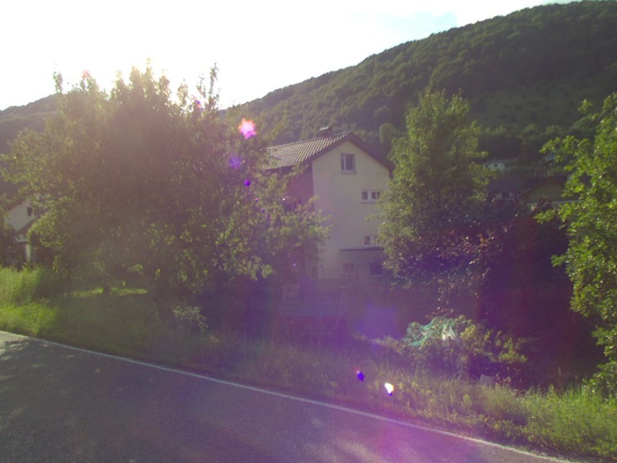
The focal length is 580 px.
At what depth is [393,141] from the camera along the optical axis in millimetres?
21435

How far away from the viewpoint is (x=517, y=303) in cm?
1498

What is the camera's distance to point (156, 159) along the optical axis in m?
11.1

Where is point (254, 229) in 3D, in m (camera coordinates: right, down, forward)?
(-1.30, -0.06, 13.81)

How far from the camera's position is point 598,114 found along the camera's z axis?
303 inches

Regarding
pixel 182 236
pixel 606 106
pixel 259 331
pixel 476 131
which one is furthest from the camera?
pixel 476 131

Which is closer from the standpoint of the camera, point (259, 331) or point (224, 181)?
point (224, 181)

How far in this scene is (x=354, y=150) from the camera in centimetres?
3472

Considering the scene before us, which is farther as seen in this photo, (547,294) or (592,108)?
(547,294)

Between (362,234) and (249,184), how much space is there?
2216 cm

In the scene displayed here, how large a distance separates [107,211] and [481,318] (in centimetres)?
1003

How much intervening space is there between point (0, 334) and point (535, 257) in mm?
12755

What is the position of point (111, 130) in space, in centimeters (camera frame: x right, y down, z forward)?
(-387, -193, 1112)

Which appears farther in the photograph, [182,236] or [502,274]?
[502,274]

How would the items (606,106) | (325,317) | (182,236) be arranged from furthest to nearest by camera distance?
(325,317) > (182,236) > (606,106)

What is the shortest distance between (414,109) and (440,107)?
1.03 m

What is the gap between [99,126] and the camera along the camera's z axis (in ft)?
35.1

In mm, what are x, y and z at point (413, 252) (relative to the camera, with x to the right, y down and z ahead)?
(3413, 668, 19163)

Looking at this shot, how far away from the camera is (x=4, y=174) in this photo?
483 inches

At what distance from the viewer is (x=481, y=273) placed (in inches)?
612

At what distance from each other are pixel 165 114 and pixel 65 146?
10.4 feet

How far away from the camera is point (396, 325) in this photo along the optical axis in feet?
66.0

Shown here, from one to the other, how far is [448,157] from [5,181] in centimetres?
1378
